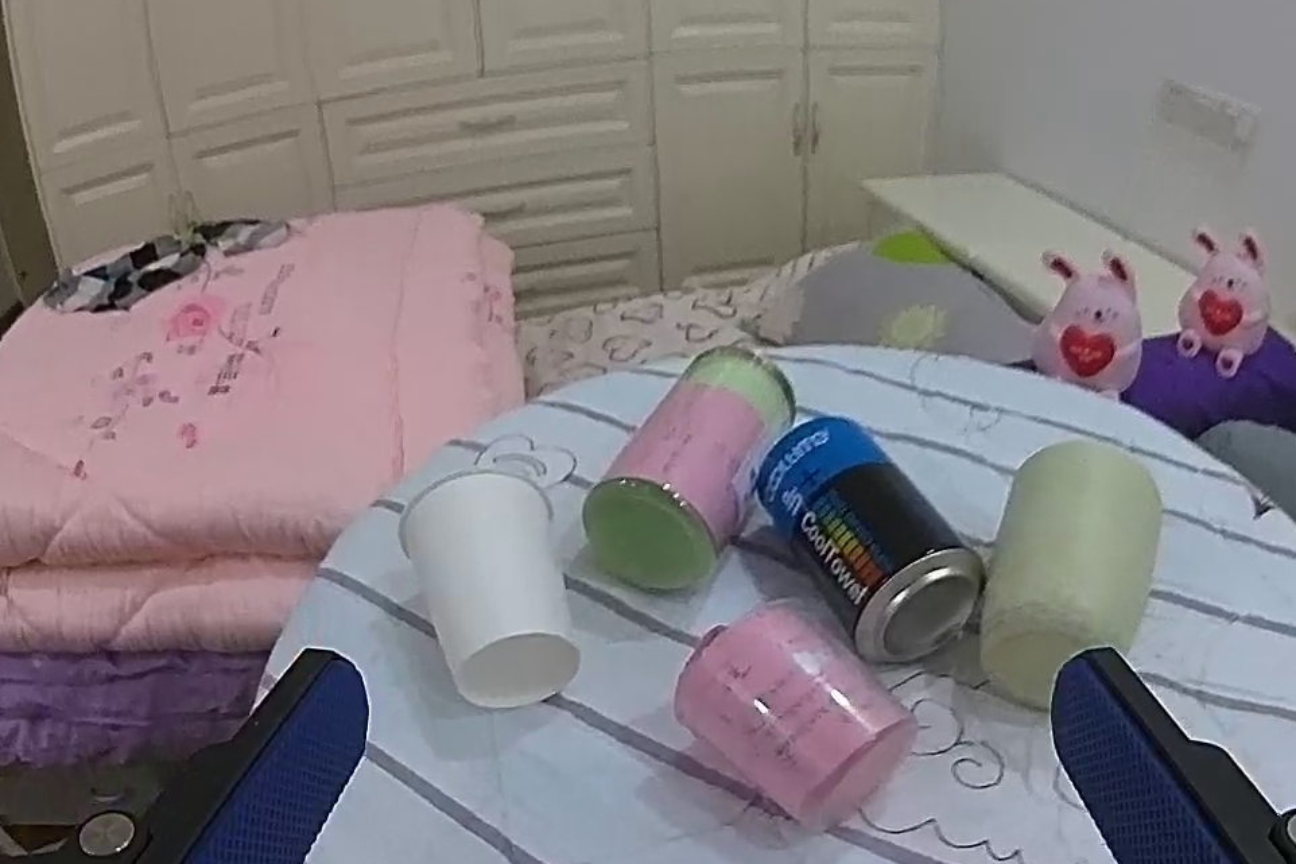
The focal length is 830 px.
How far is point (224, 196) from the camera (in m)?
1.696
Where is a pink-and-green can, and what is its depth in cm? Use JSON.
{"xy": [679, 488], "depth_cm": 36.0}
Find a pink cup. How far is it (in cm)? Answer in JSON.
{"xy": [792, 713], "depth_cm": 26.3}
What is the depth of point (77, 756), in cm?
73.3
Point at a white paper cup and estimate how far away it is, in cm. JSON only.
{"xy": [491, 589], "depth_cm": 31.5}
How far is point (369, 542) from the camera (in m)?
0.416
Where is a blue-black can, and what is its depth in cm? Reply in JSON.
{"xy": [866, 535], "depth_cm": 33.4}
